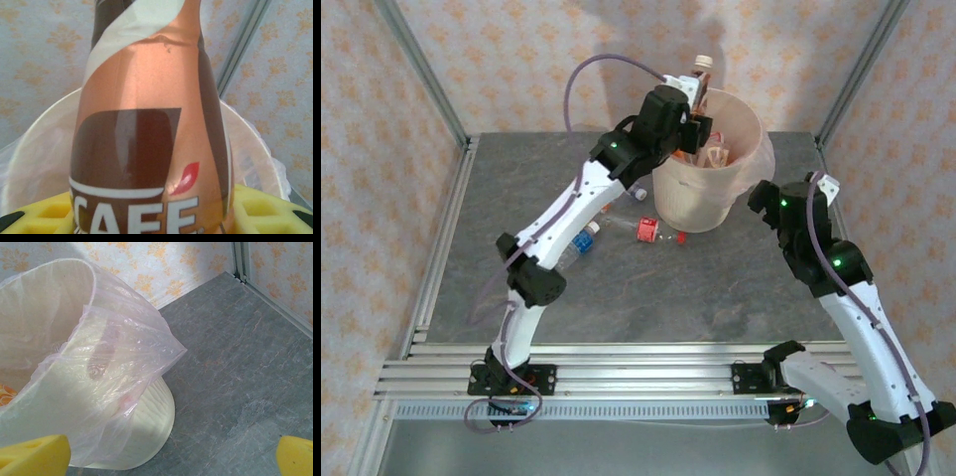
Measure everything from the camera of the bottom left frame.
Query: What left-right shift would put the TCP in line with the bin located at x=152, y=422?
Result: 3.4 cm left
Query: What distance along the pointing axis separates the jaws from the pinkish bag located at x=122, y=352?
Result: about 12.4 cm
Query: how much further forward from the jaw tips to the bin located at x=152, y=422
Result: about 19.6 cm
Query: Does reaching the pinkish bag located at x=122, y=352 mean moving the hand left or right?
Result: left
